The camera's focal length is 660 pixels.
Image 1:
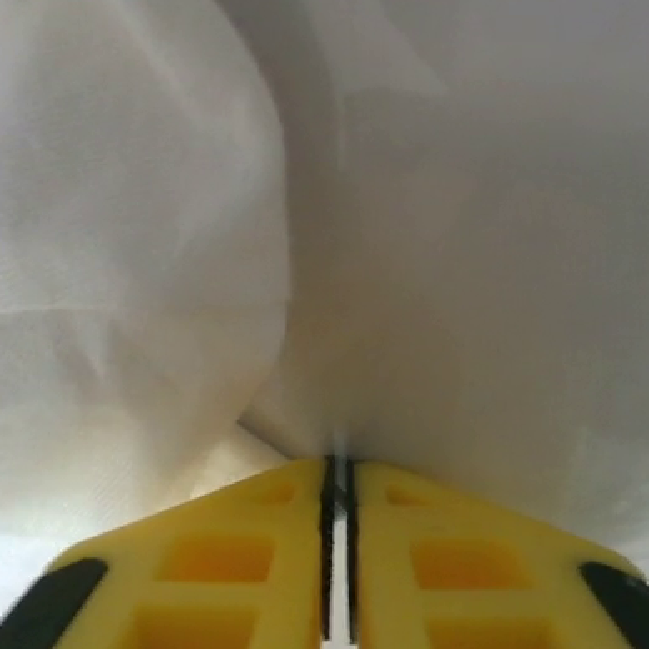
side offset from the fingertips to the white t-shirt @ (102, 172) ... left: 1.1 in
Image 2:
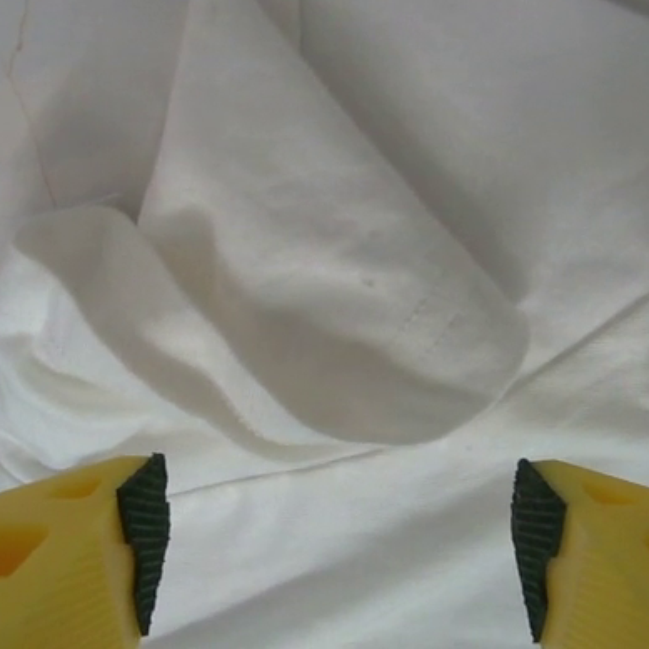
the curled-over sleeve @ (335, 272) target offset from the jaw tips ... left: 0.0 in, up: 0.3 in, forward: 2.1 in
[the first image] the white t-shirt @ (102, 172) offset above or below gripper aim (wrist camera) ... up: 1.8 in
